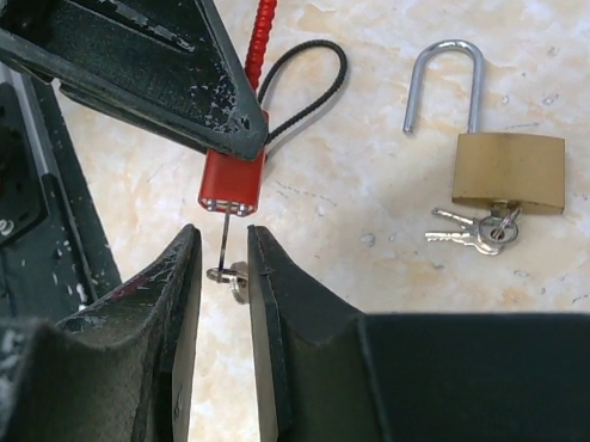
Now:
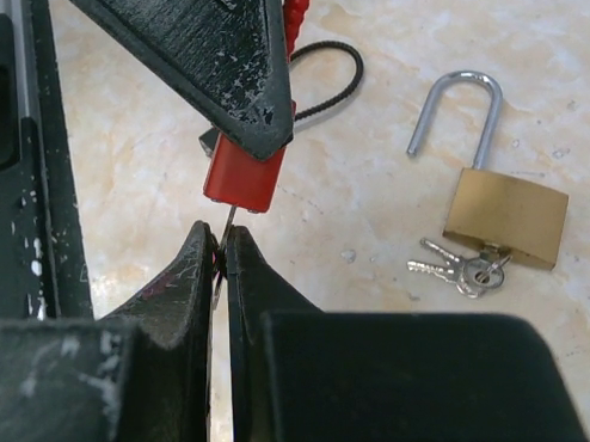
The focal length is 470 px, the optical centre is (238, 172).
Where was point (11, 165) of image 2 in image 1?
[41, 221]
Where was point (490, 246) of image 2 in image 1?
[499, 203]
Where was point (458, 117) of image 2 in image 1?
[445, 87]
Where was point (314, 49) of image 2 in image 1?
[297, 52]
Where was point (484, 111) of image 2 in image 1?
[469, 76]
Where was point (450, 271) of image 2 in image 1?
[467, 234]
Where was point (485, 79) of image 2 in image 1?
[463, 44]
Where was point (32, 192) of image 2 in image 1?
[66, 242]
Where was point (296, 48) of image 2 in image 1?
[278, 56]
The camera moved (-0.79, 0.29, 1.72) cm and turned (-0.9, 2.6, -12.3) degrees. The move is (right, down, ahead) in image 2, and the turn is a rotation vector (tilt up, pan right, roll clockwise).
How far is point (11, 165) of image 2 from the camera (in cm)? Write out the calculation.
In image 1: (41, 221)
Lens distortion: small
Corrected for the turn = (41, 221) rotated by (0.9, -2.6, 12.3) degrees = (10, 168)
Shift in y = 168 - 165 = 3 px, too small to triangulate
Depth by eye ≈ 37.7 cm
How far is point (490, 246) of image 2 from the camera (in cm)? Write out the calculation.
In image 1: (499, 203)
Lens distortion: small
Corrected for the turn = (499, 203) rotated by (0.9, -2.6, 12.3) degrees = (460, 246)
Shift in x = 460 - 490 = -30 px
Pixels from centre = 460 - 238 = 222 px
Depth = (focal length × move right - pixels from centre × move ahead) / shift = (470 × (-0.79) - 222 × 1.72) / (-30) = (-371.3 - 381.84) / (-30) = -753.14 / (-30) = 25.1 cm
